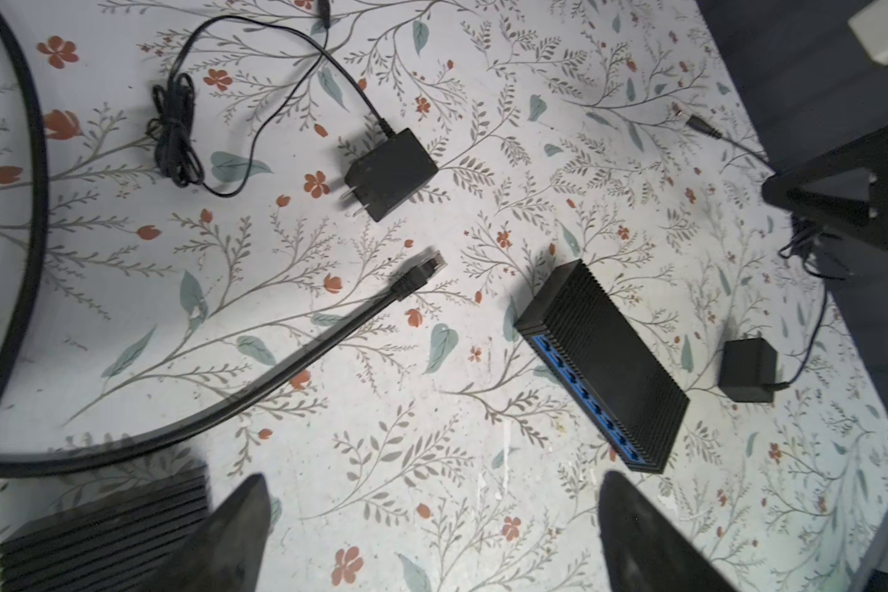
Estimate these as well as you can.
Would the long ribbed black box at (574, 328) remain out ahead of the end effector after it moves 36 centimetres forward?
no

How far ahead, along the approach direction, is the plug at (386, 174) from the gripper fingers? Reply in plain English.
Ignoring sideways offset, the plug at (386, 174) is ahead of the fingertips along the tool axis by 19.1 centimetres.

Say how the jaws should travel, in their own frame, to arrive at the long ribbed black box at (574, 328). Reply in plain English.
In the end effector's frame, the offset from the fingertips to the long ribbed black box at (574, 328) is 10.3 centimetres right, 8.4 centimetres down and 17.9 centimetres forward.

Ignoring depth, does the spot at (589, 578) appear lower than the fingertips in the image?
Yes.

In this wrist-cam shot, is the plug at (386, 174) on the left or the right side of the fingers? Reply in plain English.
The plug at (386, 174) lies to the gripper's left.

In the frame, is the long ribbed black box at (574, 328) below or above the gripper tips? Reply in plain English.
In the frame, the long ribbed black box at (574, 328) is above the gripper tips.

